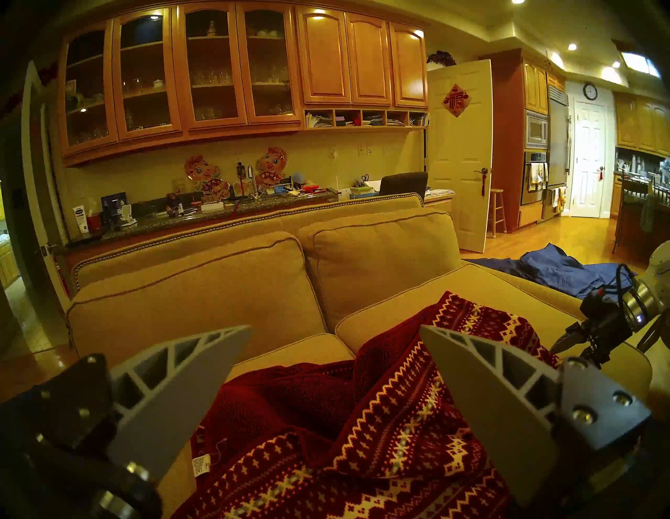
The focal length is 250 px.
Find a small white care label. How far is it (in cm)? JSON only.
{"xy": [201, 463], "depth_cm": 31.5}
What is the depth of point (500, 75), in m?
2.71
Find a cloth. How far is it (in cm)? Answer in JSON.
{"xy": [366, 436], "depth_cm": 30.3}
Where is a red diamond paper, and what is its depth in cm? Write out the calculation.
Pixel: (457, 100)
Opposite edges: (448, 110), (464, 90)
Size in the image = sqrt((464 - 448)^2 + (110 - 90)^2) = 26 px
Real size ≈ 25.5 cm
Depth = focal length * real size / size in the image = 250 * 25.5 / 26 = 245.2 cm
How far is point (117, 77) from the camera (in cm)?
121.5
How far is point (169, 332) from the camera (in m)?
0.55
